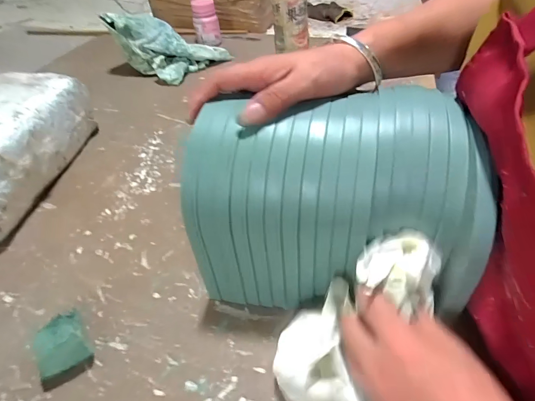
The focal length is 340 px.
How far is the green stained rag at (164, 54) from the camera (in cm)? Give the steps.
Endpoints: (99, 15), (210, 66)
Real size ≈ 25.1 cm
Apparent size = sqrt((210 - 99)^2 + (66 - 15)^2) = 122 px
Depth = focal length * real size / apparent size = 340 * 25.1 / 122 = 70.0 cm
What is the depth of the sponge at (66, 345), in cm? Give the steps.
Endpoints: (34, 355), (87, 332)
Real size ≈ 5.0 cm
Apparent size = sqrt((87 - 34)^2 + (355 - 332)^2) = 58 px
Depth = focal length * real size / apparent size = 340 * 5.0 / 58 = 29.3 cm
